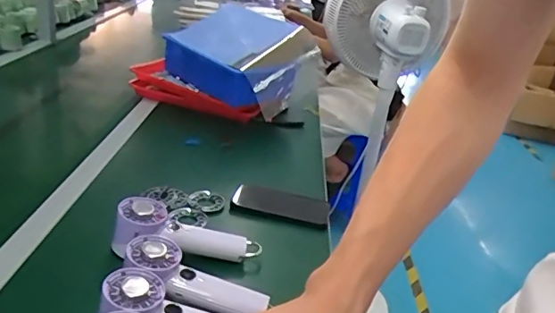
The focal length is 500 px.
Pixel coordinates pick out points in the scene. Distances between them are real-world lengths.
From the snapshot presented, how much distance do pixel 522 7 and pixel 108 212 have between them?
2.132 ft

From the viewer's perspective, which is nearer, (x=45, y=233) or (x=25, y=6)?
(x=45, y=233)

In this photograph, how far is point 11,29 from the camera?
1545mm

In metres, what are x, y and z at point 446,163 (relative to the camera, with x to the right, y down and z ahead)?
(0.133, 0.005, 0.393)

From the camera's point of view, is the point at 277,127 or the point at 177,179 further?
the point at 277,127

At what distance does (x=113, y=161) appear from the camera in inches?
36.19

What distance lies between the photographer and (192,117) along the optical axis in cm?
110.1

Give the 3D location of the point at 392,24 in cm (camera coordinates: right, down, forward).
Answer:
(29.8, -34.2, 129.5)

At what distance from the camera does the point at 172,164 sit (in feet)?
3.141

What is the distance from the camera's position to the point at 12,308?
55.5 centimetres

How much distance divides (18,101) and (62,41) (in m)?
0.386

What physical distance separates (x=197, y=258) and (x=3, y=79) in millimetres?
997

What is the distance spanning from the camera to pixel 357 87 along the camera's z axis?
197.9 cm

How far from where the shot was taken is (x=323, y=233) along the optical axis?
0.797 metres

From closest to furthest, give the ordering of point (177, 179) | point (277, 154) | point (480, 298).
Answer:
point (177, 179)
point (277, 154)
point (480, 298)

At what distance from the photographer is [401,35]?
124.8 centimetres

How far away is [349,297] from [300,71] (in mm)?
890

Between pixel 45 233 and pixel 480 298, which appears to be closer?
pixel 45 233

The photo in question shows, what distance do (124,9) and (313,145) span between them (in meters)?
1.884

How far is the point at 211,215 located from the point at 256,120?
39.1 centimetres

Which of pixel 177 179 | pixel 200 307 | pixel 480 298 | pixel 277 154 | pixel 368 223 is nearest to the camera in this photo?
pixel 368 223

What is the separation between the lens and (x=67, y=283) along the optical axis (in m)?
0.632

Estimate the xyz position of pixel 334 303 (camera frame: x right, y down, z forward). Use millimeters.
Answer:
(39, 102, 345)
